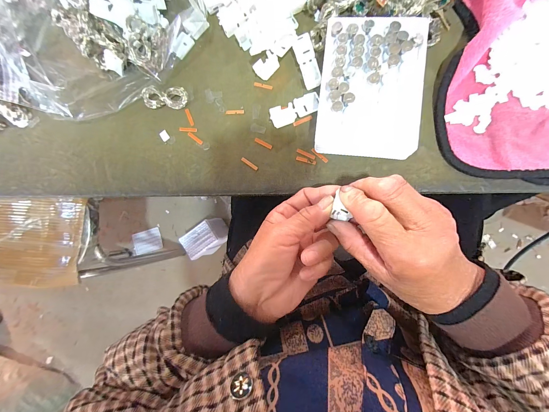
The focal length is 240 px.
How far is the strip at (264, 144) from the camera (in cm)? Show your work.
Endpoints: (254, 138), (272, 148)
True span: about 2.3 cm
Apparent span = sqrt((272 - 254)^2 + (148 - 138)^2) = 21 px
Distance from the camera = focal length * true span / apparent span = 240 * 2.3 / 21 = 26.3 cm
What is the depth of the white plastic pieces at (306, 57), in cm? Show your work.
Endpoints: (298, 36), (316, 87)
True span: about 6.1 cm
Apparent span = sqrt((316 - 298)^2 + (87 - 36)^2) = 54 px
Distance from the camera = focal length * true span / apparent span = 240 * 6.1 / 54 = 27.1 cm
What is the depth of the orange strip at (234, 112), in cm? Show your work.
Endpoints: (225, 112), (244, 111)
True span: about 2.2 cm
Apparent span = sqrt((244 - 225)^2 + (112 - 111)^2) = 19 px
Distance from the camera = focal length * true span / apparent span = 240 * 2.2 / 19 = 27.8 cm
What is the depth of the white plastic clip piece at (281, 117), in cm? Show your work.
Endpoints: (270, 119), (295, 110)
True span: about 2.9 cm
Apparent span = sqrt((295 - 270)^2 + (119 - 110)^2) = 27 px
Distance from the camera = focal length * true span / apparent span = 240 * 2.9 / 27 = 25.8 cm
